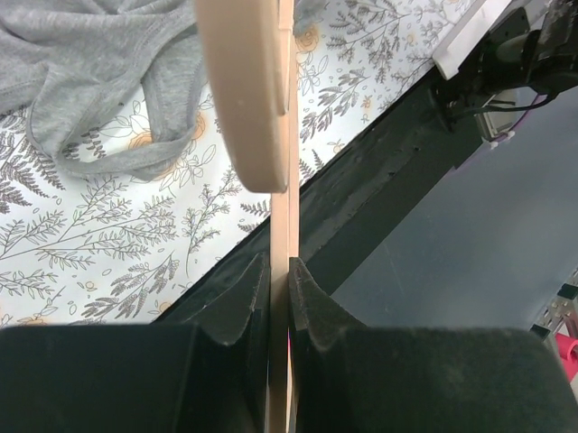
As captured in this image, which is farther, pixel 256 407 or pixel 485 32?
pixel 485 32

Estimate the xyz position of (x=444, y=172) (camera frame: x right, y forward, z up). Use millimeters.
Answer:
(215, 466, 62)

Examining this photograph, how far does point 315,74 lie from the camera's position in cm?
35.7

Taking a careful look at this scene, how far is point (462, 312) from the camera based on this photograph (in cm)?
53.4

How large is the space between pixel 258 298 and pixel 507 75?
18.55 inches

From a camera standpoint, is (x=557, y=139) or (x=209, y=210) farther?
(x=557, y=139)

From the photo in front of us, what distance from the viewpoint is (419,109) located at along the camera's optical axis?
16.93 inches

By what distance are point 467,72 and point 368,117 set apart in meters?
0.160

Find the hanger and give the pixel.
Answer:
[248,90]

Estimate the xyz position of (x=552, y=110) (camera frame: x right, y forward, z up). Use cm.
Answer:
(43.1, 55.7, 17.4)

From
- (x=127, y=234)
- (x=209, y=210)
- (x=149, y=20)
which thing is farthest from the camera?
(x=209, y=210)

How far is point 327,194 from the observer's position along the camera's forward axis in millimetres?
387

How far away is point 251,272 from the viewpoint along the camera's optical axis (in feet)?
0.391

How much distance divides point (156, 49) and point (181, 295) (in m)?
0.210

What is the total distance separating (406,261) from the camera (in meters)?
0.461

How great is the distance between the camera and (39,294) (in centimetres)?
27.8

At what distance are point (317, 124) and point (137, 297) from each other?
9.48 inches

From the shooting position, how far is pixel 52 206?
0.273 metres
